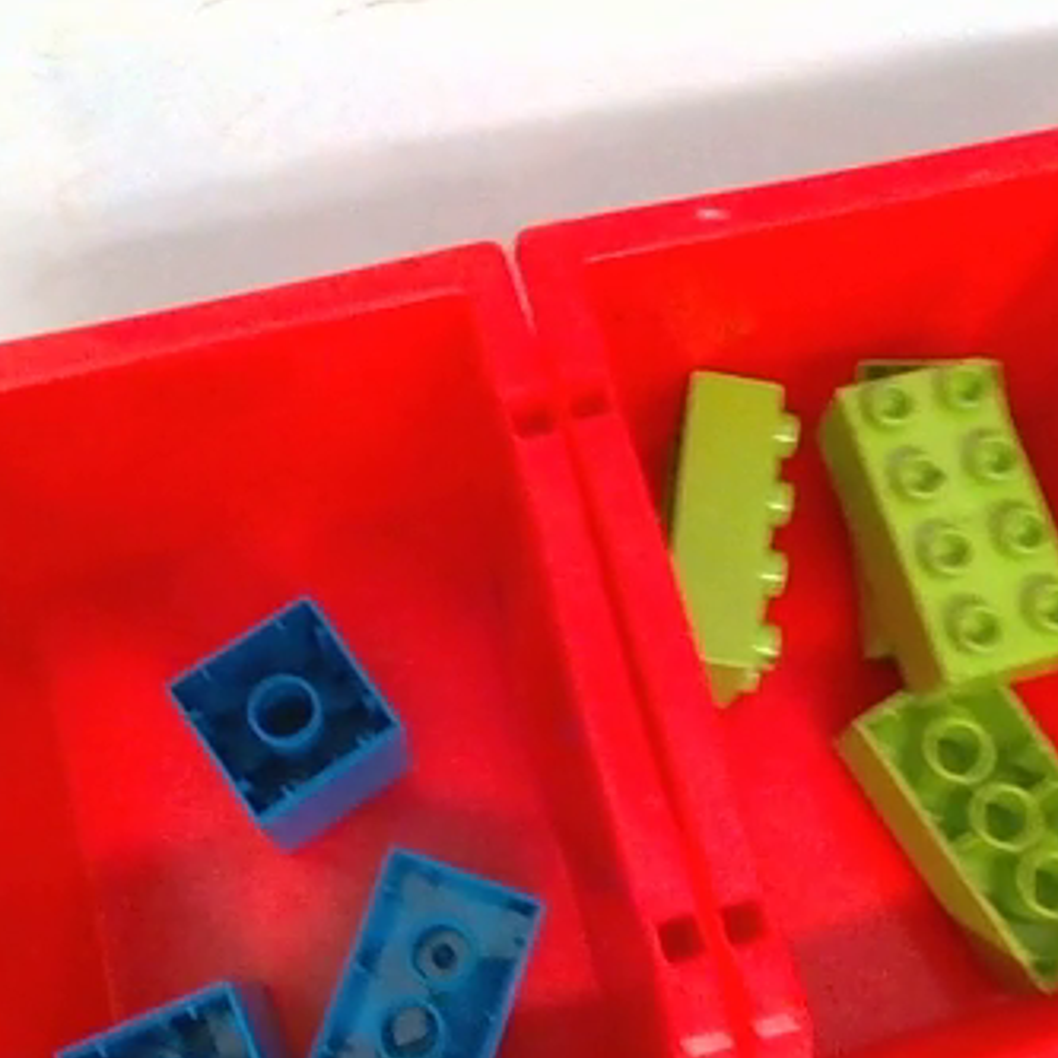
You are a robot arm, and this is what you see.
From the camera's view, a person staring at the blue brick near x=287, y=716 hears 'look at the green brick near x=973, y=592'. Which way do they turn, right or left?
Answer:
right
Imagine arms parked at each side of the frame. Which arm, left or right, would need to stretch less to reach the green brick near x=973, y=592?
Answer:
right
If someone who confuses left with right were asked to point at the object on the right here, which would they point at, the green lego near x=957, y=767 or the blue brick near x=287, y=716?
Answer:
the blue brick
